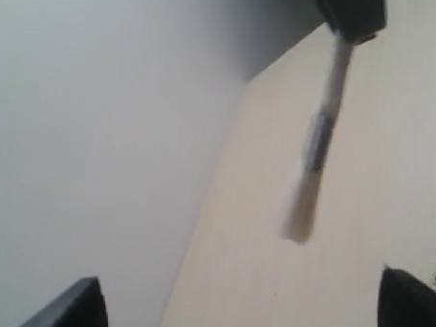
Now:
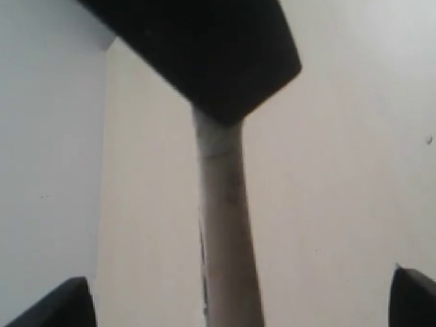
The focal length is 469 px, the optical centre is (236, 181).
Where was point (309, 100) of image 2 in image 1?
[395, 130]
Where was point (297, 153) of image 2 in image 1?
[376, 162]
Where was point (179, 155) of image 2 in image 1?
[286, 159]
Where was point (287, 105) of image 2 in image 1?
[378, 132]
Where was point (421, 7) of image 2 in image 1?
out of view
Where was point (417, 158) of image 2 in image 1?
out of view
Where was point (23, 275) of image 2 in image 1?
[147, 214]
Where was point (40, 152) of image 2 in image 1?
[182, 138]
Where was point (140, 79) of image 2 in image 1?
[270, 106]
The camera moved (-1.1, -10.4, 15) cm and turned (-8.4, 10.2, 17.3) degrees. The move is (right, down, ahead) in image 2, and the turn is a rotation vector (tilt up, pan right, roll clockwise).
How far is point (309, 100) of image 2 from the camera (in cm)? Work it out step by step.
Match in image 1: (395, 130)
Lens distortion: small
Corrected for the turn = (395, 130) rotated by (8.4, -10.2, -17.3) degrees = (279, 30)
Shift in y = 30 - 100 = -70 px
Pixels from centre = 30 - 181 = -151 px
Depth = (focal length × move down - pixels from centre × move ahead) / shift = (469 × (-10.4) - (-151) × 15) / (-70) = (-4877.6 - (-2265)) / (-70) = -2612.6 / (-70) = 37.3 cm
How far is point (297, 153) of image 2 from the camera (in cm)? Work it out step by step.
Match in image 1: (376, 162)
Lens distortion: small
Corrected for the turn = (376, 162) rotated by (8.4, -10.2, -17.3) degrees = (270, 67)
Shift in y = 67 - 153 = -86 px
Pixels from centre = 67 - 181 = -114 px
Depth = (focal length × move down - pixels from centre × move ahead) / shift = (469 × (-10.4) - (-114) × 15) / (-86) = (-4877.6 - (-1710)) / (-86) = -3167.6 / (-86) = 36.8 cm
